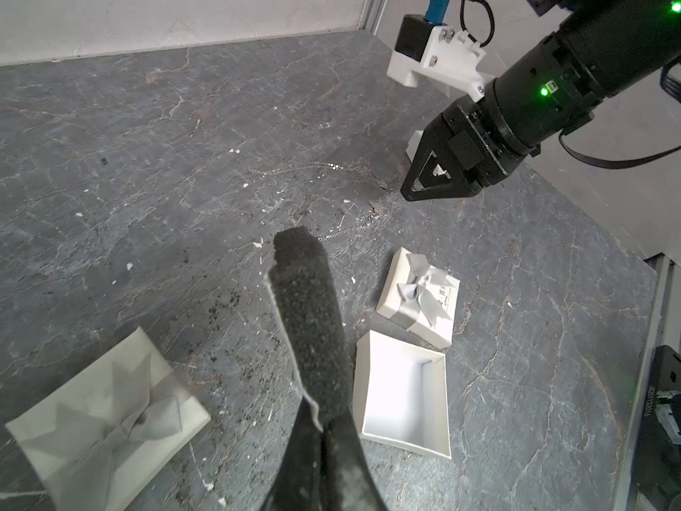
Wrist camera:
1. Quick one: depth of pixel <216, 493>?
Around 0.192 metres
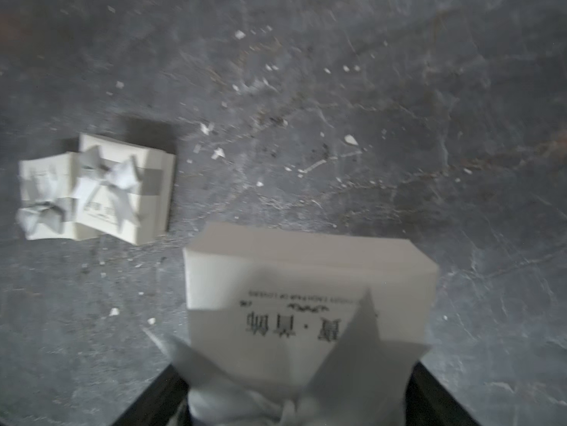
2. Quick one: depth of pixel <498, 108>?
Around 0.143 metres
